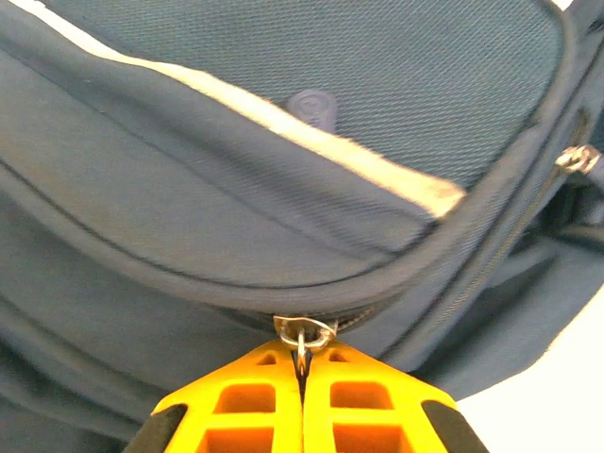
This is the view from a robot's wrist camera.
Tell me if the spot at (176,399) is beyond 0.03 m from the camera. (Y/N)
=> Y
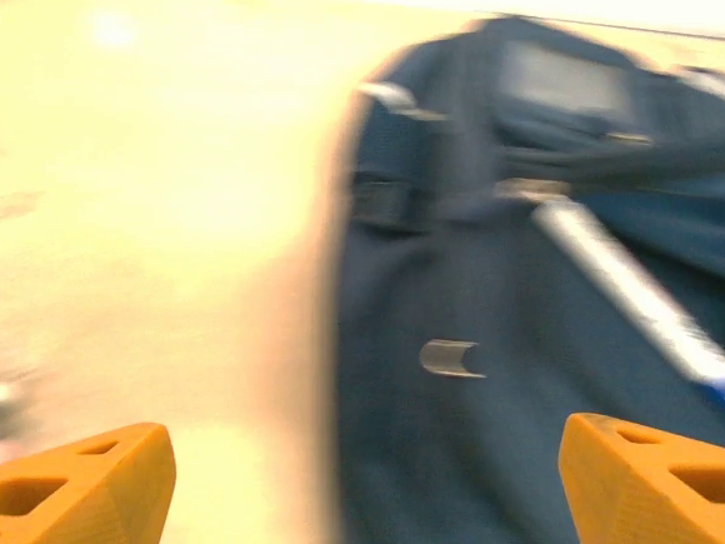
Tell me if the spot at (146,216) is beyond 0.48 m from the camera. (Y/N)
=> N
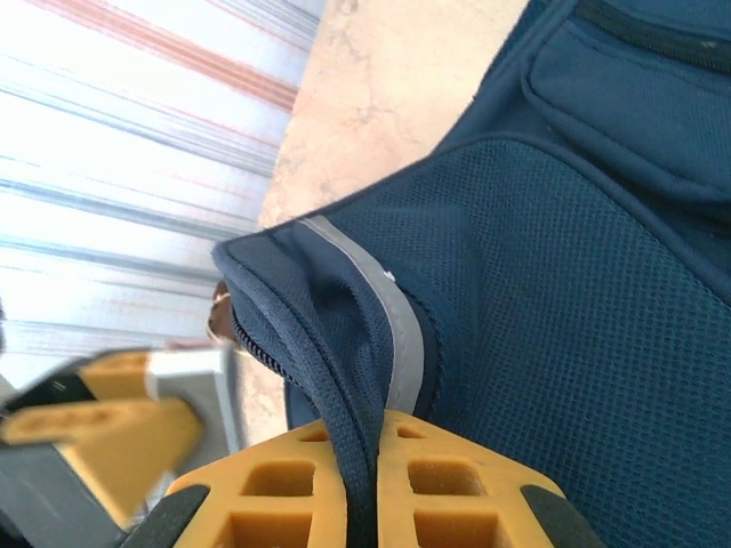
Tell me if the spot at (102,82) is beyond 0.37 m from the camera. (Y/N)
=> Y
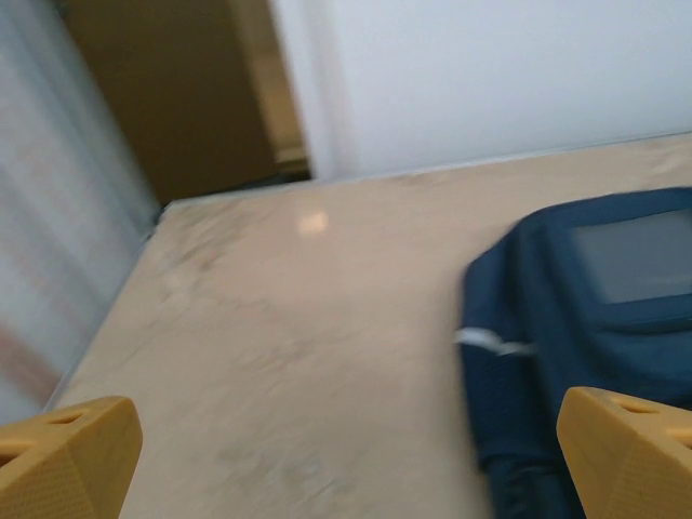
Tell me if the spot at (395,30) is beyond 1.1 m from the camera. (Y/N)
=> N
